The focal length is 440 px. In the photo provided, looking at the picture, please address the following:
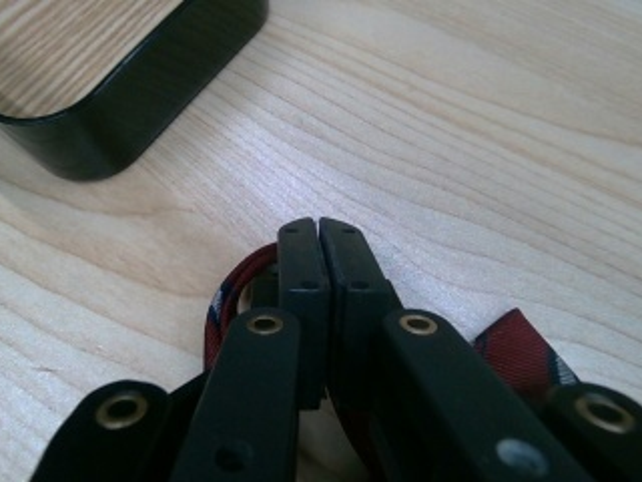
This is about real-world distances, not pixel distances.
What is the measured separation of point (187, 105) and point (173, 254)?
4.9 centimetres

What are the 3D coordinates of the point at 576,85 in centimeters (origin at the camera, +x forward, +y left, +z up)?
(14.1, -7.8, 4.8)

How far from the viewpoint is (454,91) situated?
13.9cm

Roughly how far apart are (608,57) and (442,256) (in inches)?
3.52

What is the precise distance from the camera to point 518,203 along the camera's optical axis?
0.12 meters

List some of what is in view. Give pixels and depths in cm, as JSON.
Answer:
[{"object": "dark red patterned strap", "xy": [227, 292], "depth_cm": 9.4}]

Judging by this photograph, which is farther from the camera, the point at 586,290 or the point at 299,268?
the point at 586,290

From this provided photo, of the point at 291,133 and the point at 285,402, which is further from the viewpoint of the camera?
the point at 291,133

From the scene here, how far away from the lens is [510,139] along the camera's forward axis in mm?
133

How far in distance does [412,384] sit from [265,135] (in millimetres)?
90

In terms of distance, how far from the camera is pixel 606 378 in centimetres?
10.9

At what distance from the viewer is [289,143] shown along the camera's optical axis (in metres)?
0.13

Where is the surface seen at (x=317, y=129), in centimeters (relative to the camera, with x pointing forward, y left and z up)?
(13.2, 0.1, 3.4)

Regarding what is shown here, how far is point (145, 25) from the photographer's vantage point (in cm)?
13.4

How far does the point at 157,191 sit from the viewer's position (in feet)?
0.40

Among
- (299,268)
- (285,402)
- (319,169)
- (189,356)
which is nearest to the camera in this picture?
(285,402)

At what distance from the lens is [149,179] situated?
12.4cm

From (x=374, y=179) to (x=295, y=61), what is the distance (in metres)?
0.05
